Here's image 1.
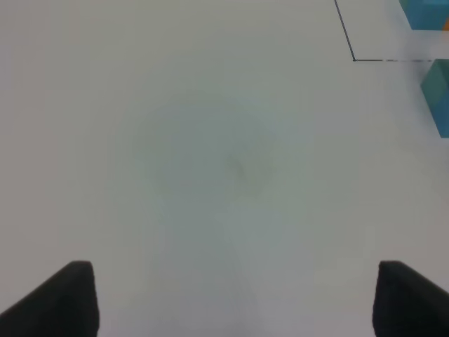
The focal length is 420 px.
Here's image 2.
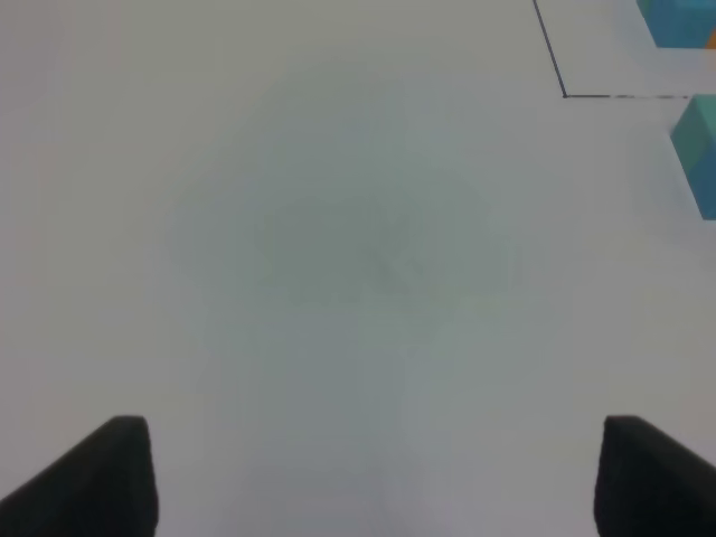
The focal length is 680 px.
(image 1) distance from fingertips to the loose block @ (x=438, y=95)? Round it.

The loose block @ (x=438, y=95) is 0.44 m away.

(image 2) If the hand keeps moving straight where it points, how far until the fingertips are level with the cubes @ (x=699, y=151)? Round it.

Around 0.37 m forward.

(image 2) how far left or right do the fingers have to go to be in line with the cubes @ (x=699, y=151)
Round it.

Best guess: 0.23 m to the right.

